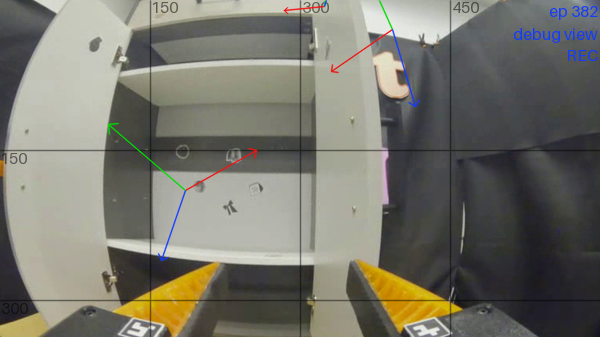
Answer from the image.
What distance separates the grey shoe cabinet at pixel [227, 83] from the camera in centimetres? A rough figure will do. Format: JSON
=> {"value_cm": 58}
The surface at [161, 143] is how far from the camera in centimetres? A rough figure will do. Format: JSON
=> {"value_cm": 73}
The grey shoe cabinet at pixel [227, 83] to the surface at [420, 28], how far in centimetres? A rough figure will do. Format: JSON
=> {"value_cm": 125}
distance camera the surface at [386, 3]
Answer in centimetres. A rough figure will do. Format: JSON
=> {"value_cm": 116}
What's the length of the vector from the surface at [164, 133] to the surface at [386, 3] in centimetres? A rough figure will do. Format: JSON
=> {"value_cm": 147}
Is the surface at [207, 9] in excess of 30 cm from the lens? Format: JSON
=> {"value": true}
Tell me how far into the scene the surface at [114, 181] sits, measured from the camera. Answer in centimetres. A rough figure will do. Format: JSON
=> {"value_cm": 51}
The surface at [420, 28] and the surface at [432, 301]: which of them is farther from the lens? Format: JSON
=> {"value": "surface at [420, 28]"}
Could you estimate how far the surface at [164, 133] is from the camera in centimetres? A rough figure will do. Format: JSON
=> {"value_cm": 73}
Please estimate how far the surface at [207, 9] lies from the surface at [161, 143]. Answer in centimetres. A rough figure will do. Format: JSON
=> {"value_cm": 49}
